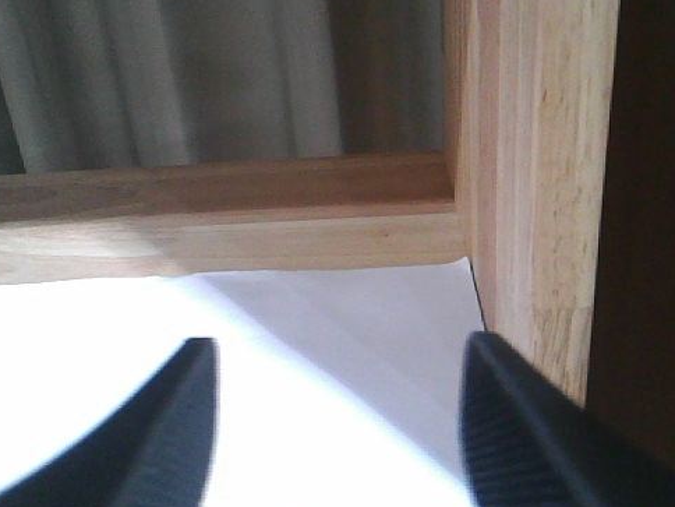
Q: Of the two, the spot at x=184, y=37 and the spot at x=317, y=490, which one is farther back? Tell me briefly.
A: It would be the spot at x=184, y=37.
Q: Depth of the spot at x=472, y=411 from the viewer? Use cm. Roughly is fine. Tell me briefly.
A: Estimated at 11 cm.
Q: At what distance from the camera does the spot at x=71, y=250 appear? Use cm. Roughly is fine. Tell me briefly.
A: About 37 cm.
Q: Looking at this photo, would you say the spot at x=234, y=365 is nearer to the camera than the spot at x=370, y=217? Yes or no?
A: Yes.
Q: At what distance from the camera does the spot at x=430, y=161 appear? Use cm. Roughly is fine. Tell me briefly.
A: It's about 43 cm away.
